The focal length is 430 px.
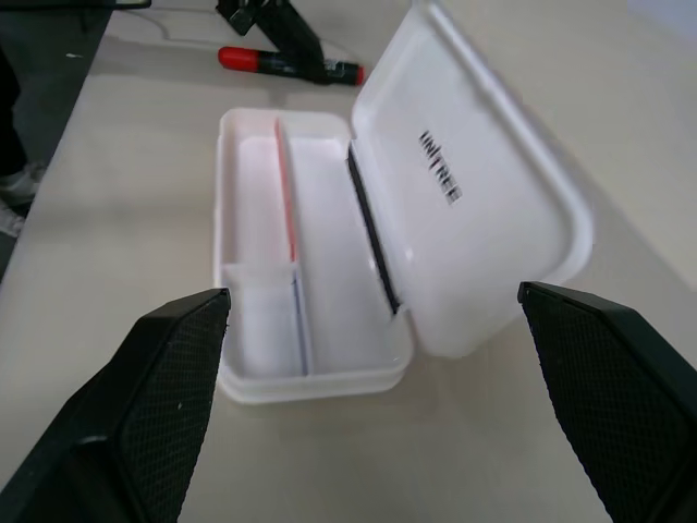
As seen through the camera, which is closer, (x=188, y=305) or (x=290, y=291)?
(x=188, y=305)

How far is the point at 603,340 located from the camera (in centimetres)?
7.1

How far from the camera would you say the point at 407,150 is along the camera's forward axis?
23.7 centimetres

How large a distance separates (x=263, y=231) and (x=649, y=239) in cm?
26.7

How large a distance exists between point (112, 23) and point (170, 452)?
45.4 centimetres

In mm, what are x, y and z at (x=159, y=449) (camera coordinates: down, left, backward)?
(28, 28, -64)

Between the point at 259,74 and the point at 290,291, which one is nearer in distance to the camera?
the point at 290,291

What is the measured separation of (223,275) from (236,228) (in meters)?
0.039

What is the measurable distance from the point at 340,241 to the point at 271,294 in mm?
54

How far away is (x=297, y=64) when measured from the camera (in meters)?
0.366

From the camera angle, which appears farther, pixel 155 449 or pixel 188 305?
pixel 188 305

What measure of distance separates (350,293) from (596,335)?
0.153 meters

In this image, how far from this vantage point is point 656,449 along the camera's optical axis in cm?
6.0

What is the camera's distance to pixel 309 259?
234 millimetres

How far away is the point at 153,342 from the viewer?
6.8cm

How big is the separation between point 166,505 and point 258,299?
0.151m

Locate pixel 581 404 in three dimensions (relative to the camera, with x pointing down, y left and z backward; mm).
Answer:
(26, -43, -77)

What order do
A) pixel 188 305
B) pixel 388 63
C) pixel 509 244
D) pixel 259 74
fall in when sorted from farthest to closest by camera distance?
pixel 259 74 → pixel 388 63 → pixel 509 244 → pixel 188 305

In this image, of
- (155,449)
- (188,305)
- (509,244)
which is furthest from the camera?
(509,244)

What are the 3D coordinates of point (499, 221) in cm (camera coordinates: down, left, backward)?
(-1.5, -6.1, -16.7)

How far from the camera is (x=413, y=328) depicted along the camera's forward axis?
206 mm

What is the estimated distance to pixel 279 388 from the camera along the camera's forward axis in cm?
17.6

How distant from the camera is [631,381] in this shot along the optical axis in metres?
0.065
